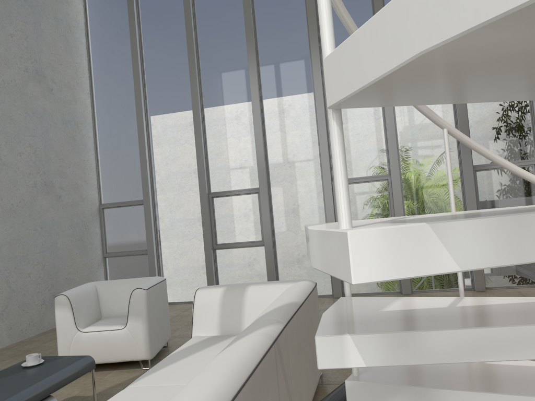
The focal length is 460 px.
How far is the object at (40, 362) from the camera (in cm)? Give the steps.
Endpoints: (21, 365), (44, 361)
Real span ~ 15.1 cm
Span in the image = sqrt((44 - 21)**2 + (365 - 361)**2) = 23 px
Depth = focal length * real span / span in the image = 460 * 15.1 / 23 = 302.0 cm
